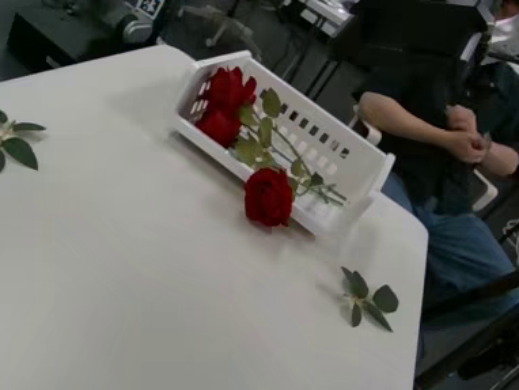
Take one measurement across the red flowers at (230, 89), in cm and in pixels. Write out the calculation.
Actual size ≈ 8.2 cm
Edges: (209, 82), (254, 97)
Apparent size = √((254 − 209)² + (97 − 82)²) = 47 px
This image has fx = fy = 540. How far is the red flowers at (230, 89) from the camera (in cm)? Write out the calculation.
Distance = focal length × actual size / apparent size = 540 × 8.2 / 47 = 94.2 cm
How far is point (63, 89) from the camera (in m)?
0.86
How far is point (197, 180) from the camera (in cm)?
84.8
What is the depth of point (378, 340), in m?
0.76
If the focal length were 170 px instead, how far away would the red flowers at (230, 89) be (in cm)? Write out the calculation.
Distance = focal length × actual size / apparent size = 170 × 8.2 / 47 = 29.7 cm
